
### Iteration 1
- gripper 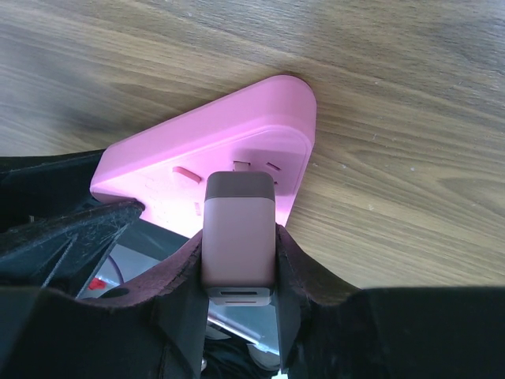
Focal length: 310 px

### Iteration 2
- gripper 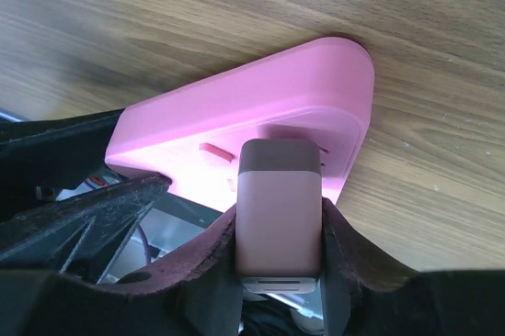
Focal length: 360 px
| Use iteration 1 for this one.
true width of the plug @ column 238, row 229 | 2.6 cm |
